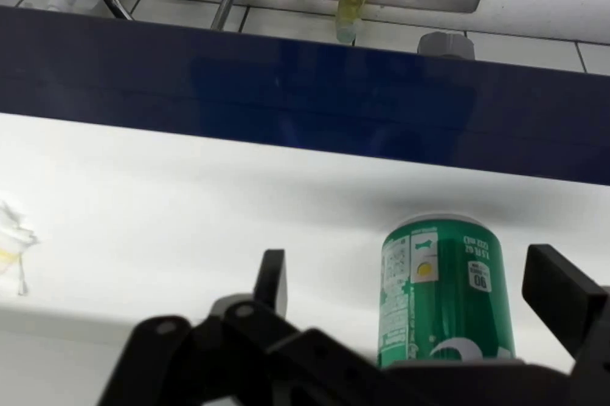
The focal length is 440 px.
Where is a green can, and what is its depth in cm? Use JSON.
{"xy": [446, 323], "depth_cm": 17.4}
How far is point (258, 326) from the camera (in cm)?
10.6
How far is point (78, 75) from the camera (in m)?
0.200
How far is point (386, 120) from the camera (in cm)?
19.4
